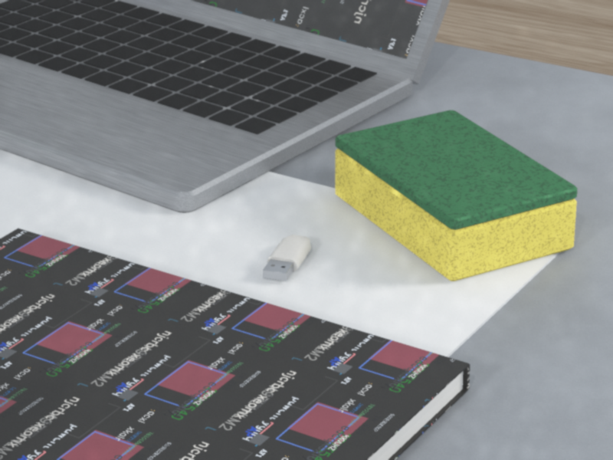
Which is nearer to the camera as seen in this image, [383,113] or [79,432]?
[79,432]

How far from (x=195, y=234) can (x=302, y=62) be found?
8.25 inches

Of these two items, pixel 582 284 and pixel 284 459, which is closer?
pixel 284 459

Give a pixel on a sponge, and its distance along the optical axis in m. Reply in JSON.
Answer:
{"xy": [455, 194], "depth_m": 0.928}

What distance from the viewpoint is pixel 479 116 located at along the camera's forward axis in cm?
110.3

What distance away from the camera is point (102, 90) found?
1105mm

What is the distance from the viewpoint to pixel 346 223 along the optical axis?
97.7 centimetres

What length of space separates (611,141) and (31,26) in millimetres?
372

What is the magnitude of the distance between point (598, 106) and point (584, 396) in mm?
326

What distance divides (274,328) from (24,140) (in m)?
0.254

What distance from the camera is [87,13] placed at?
3.997 feet

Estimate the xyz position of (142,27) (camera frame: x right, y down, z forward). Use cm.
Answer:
(-10.2, -12.6, 119.4)

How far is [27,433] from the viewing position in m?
0.776

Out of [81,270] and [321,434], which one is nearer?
[321,434]

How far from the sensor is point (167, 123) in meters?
1.062

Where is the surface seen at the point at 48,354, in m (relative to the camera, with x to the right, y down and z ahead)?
(-0.112, 0.054, 0.833)

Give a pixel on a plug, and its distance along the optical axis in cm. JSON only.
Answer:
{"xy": [286, 257], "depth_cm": 92.7}

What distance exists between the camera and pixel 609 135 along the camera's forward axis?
1079 mm

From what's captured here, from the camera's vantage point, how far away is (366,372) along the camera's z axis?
81.8 cm
